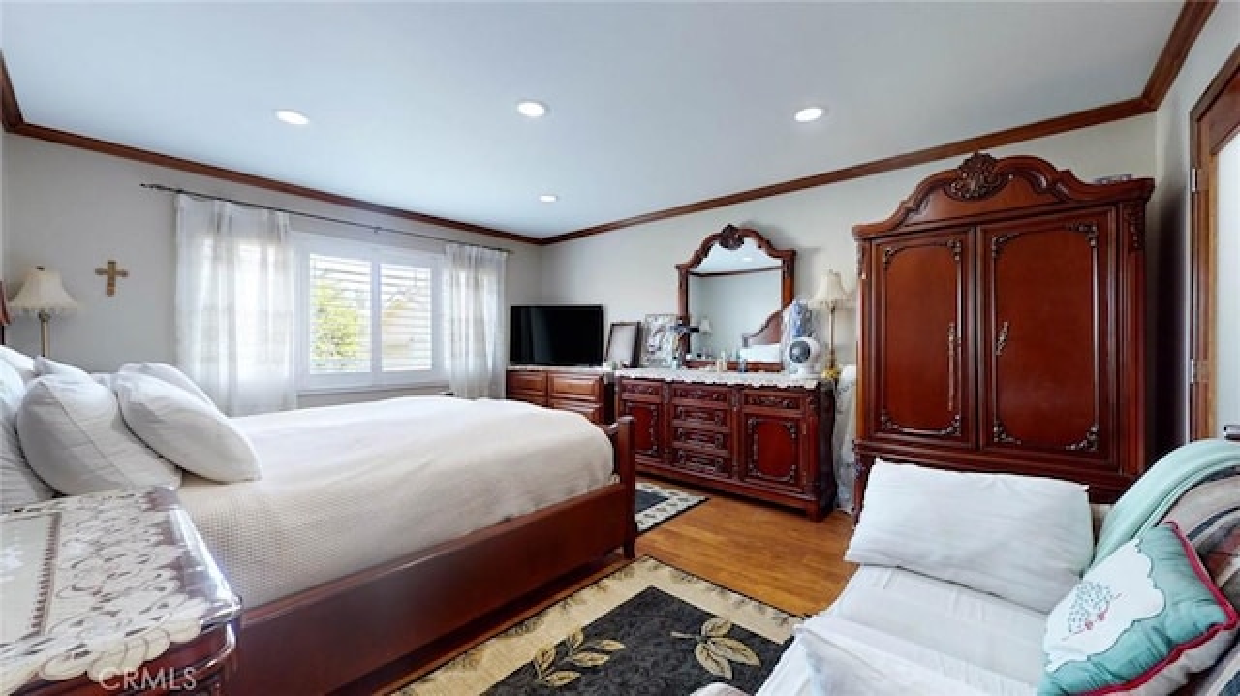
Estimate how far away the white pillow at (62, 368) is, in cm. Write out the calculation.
Endpoints: (35, 370), (89, 373)
Physical size ≈ 17.9 cm
Size in pixels = √((89 - 35)² + (373 - 370)²) = 54 px
Focal length ≈ 480 px
Depth = focal length · physical size / size in pixels = 480 · 17.9 / 54 = 159.1 cm
